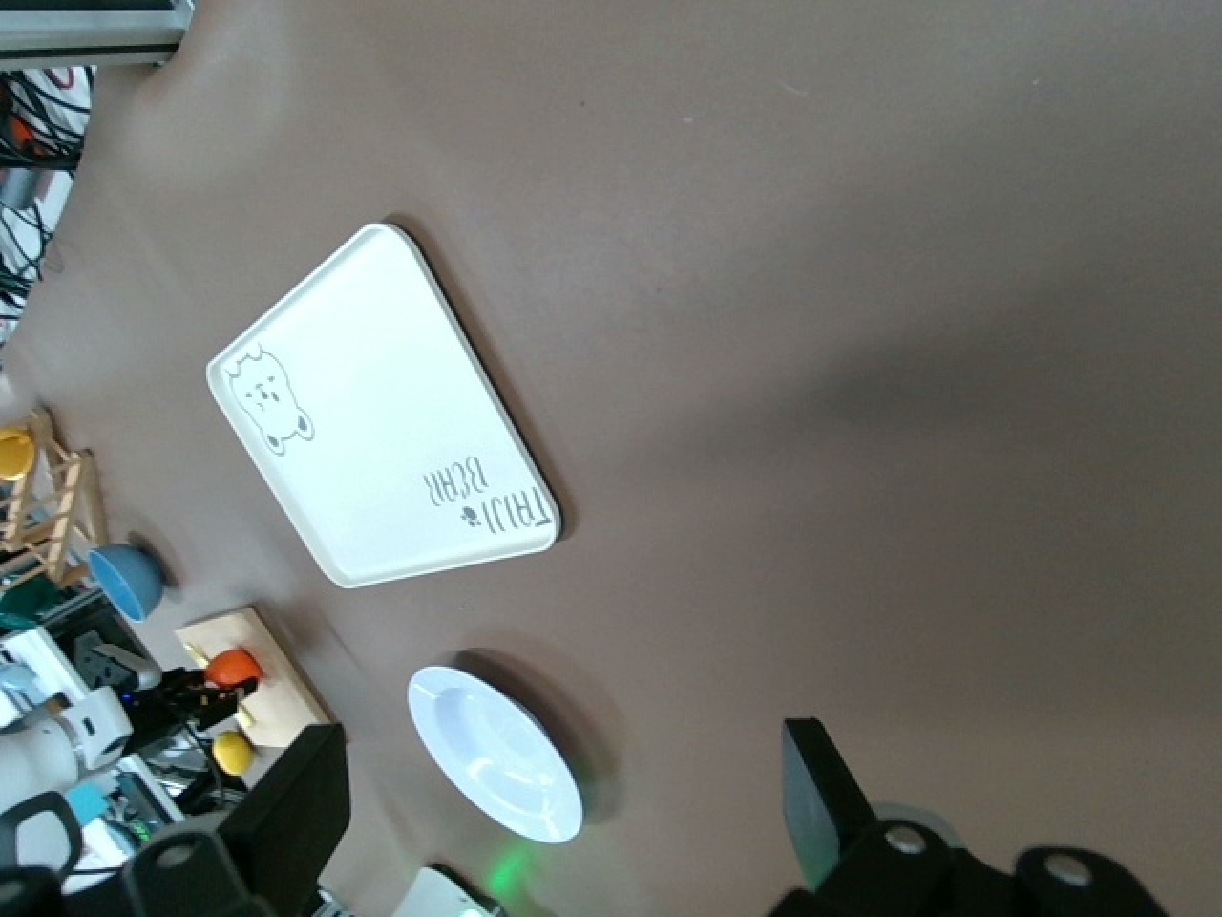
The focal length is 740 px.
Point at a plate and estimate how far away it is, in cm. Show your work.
Position in the image: (485, 744)
Edges: (416, 673), (576, 833)
Size in pixels = sqrt((576 - 416)**2 + (833 - 673)**2) = 226 px
True size ~ 21.9 cm
Depth = focal length * true size / size in pixels = 740 * 21.9 / 226 = 71.7 cm
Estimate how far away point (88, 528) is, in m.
1.173
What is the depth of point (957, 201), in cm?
31.5
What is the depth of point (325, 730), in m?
0.143
